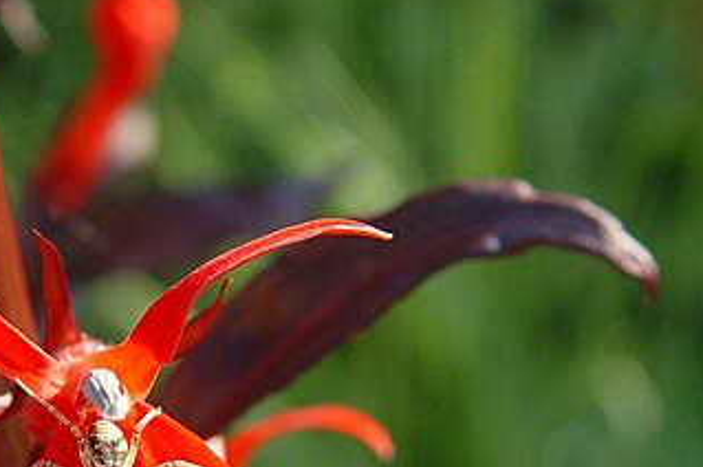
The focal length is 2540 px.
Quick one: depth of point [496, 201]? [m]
~0.163 metres
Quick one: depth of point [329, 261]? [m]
~0.167 metres
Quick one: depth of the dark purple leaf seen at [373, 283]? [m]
~0.166 metres
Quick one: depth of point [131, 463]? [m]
~0.147 metres
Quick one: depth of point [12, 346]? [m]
~0.140 metres
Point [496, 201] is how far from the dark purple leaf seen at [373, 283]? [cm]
~1.0 centimetres
